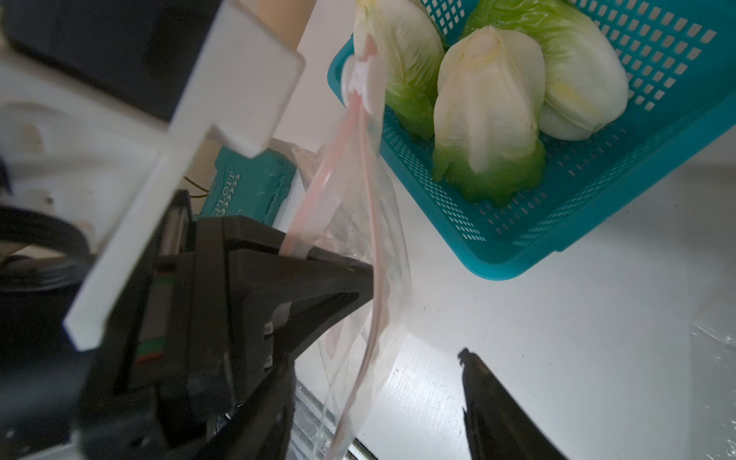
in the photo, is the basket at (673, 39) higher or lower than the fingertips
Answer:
higher
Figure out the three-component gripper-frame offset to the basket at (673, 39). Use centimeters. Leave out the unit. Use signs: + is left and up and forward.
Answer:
[-25.6, +12.3, +20.5]
